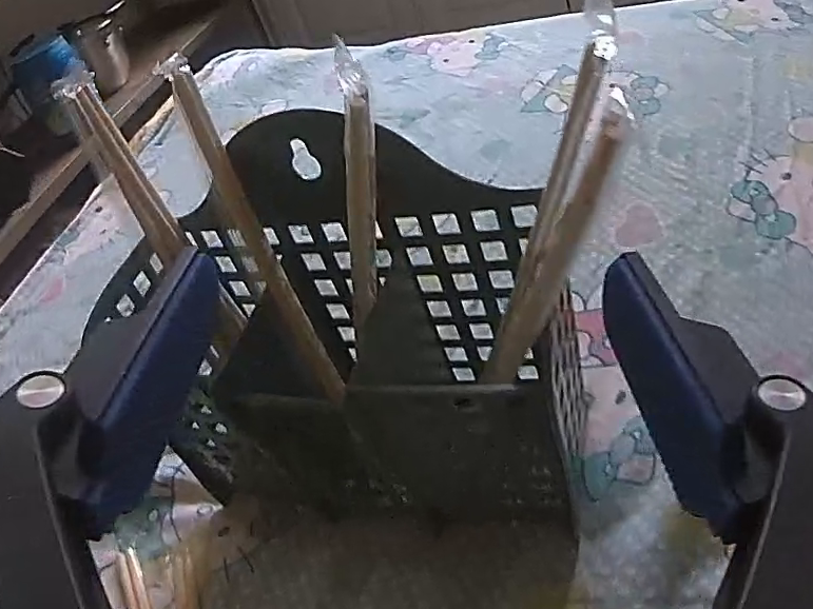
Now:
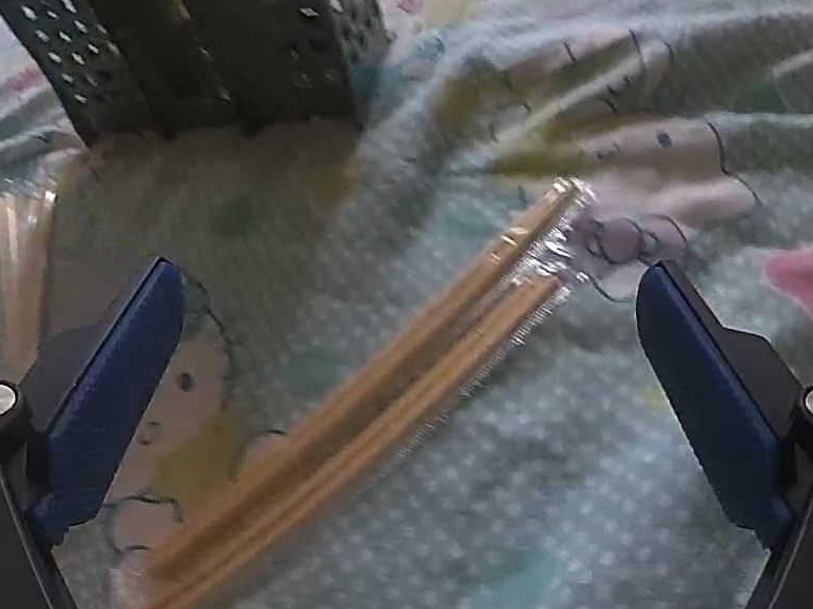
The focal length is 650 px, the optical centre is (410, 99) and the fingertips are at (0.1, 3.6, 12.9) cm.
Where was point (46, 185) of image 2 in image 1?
[179, 550]
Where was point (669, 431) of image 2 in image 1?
out of view
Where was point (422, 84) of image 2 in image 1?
[645, 493]
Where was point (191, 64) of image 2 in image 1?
[364, 467]
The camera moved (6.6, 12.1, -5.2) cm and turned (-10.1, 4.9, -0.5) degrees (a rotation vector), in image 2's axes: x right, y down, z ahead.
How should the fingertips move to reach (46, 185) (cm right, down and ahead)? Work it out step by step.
Match in image 1: (179, 550)
Lens distortion: too large to triangulate
Depth by eye ≈ 31.0 cm
Right of the camera ≈ -19.7 cm
Down from the camera ≈ 4.7 cm
Offset = (right, down, depth) − fingertips = (-19.7, 4.7, 31.0) − (0.1, 3.6, 12.9) = (-19.8, 1.1, 18.1) cm
If I closed now, would that point be between the fingertips? no
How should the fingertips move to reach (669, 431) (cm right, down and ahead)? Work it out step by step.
Match in image 1: out of view, so can't triangulate
Depth by eye ≈ 15.2 cm
Right of the camera ≈ 7.1 cm
Down from the camera ≈ 9.2 cm
Offset = (right, down, depth) − fingertips = (7.1, 9.2, 15.2) − (0.1, 3.6, 12.9) = (7.0, 5.6, 2.3) cm
If I closed now, would that point be between the fingertips? no
